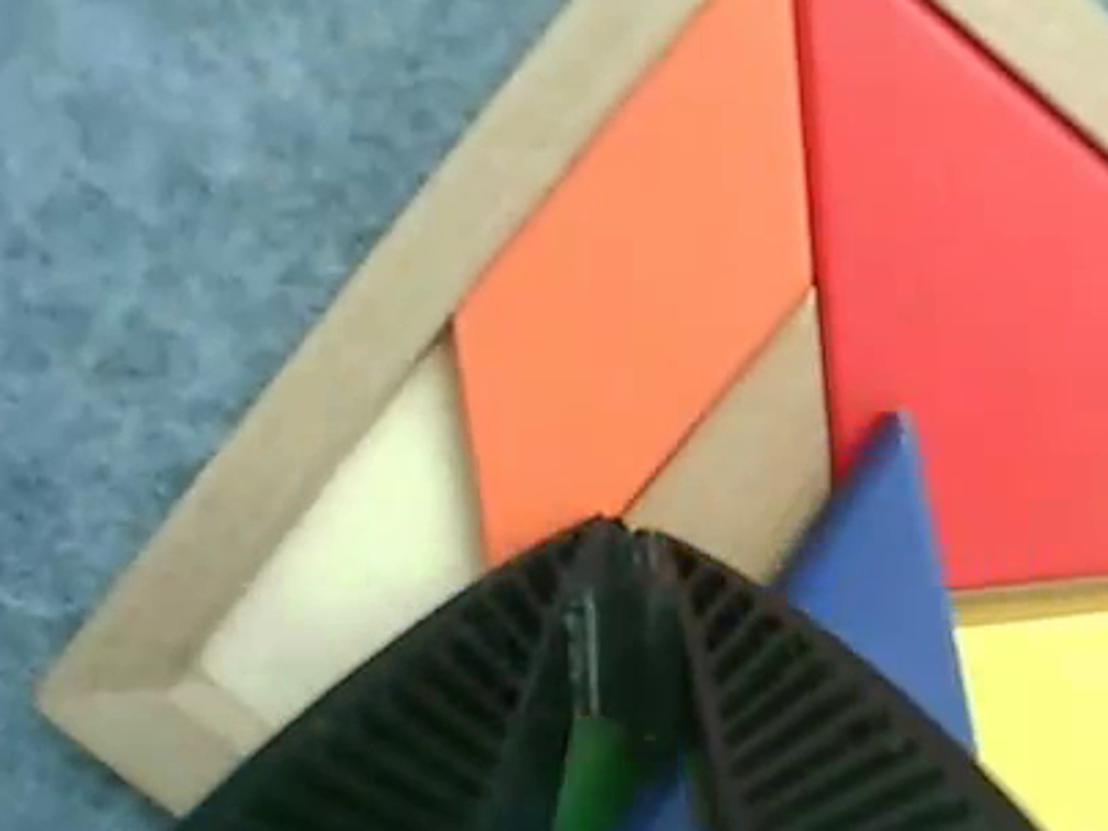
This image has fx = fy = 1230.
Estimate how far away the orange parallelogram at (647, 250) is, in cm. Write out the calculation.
True size ≈ 2.5 cm
Opposite edges: (559, 179), (764, 345)
Size in pixels = sqrt((764 - 559)^2 + (345 - 179)^2) = 264 px
Depth = focal length * true size / size in pixels = 1230 * 2.5 / 264 = 11.6 cm
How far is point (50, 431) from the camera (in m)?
0.130
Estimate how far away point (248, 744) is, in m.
0.129
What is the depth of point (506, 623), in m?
0.106
